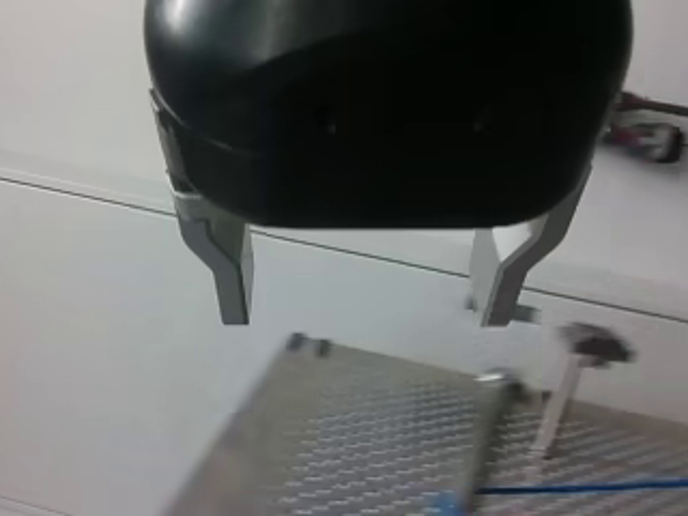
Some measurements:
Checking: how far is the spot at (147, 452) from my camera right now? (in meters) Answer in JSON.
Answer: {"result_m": 1.26}
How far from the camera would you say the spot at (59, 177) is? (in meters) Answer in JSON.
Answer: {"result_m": 1.24}
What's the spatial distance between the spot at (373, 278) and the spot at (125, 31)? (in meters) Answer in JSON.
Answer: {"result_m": 0.75}
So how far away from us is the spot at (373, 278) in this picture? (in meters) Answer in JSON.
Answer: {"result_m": 1.15}
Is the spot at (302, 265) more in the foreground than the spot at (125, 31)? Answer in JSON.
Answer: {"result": true}
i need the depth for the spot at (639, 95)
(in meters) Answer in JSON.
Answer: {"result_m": 1.28}
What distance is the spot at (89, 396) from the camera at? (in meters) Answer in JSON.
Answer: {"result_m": 1.25}
